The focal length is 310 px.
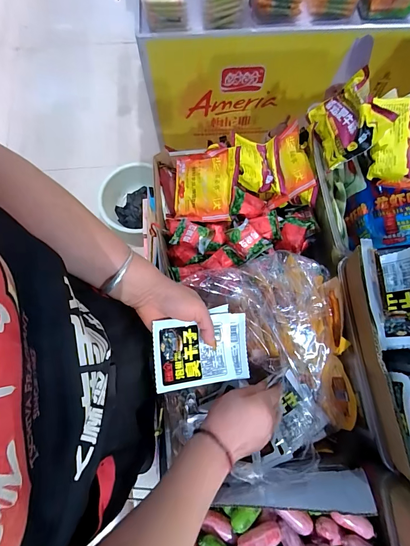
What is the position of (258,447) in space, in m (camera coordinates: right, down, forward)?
(0.069, 0.228, 0.398)

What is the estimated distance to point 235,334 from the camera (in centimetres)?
45.3

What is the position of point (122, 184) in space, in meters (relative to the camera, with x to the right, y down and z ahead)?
(-0.367, -0.396, 1.366)

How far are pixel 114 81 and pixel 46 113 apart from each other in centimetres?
43.7

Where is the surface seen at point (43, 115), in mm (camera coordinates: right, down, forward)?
(-872, -850, 1656)

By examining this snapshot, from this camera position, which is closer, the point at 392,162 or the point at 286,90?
the point at 392,162

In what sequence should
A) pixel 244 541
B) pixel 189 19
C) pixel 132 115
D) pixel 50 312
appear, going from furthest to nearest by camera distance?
pixel 132 115
pixel 189 19
pixel 244 541
pixel 50 312

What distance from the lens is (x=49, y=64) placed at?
1590 mm

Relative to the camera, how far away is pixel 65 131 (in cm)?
168.0

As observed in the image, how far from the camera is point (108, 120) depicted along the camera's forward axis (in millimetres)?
1610

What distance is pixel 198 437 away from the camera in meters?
0.38

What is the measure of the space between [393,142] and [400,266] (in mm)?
202

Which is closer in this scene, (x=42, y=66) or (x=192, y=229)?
(x=192, y=229)

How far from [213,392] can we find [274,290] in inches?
7.99

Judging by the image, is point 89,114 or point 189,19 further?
point 89,114

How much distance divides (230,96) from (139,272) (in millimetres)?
847

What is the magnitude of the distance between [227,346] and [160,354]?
101 mm

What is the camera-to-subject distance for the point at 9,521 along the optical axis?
0.490ft

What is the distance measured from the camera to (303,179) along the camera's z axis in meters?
0.54

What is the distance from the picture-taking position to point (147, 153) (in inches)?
68.72

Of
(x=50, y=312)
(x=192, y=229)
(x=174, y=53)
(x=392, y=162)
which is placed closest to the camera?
(x=50, y=312)

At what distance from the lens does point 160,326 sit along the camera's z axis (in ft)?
1.34

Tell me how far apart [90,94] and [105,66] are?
15.5 centimetres
